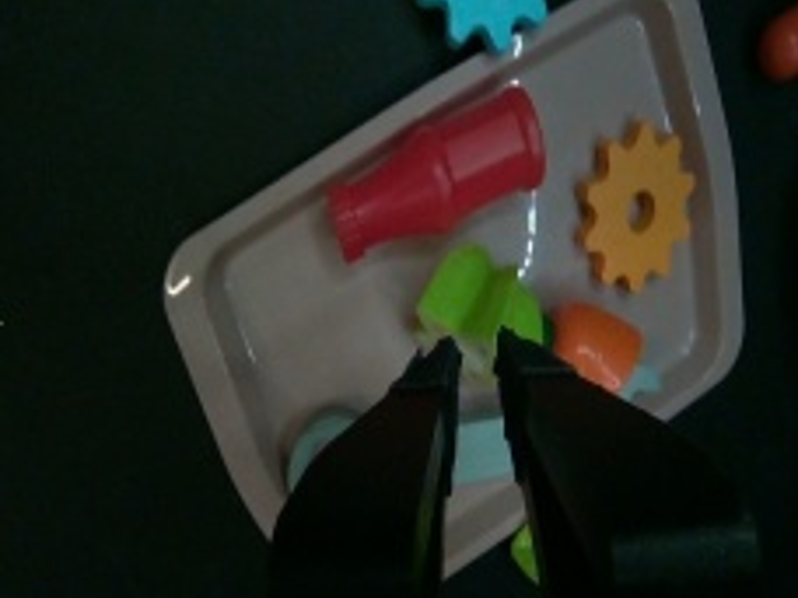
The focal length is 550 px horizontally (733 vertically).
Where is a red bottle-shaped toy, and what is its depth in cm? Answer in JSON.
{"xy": [453, 169], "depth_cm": 19.0}
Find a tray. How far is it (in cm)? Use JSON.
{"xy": [271, 330], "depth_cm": 21.2}
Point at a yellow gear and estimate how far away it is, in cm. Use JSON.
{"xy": [635, 204], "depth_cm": 23.8}
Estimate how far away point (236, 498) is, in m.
0.22
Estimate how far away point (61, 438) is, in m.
0.20
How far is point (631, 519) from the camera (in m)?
0.07
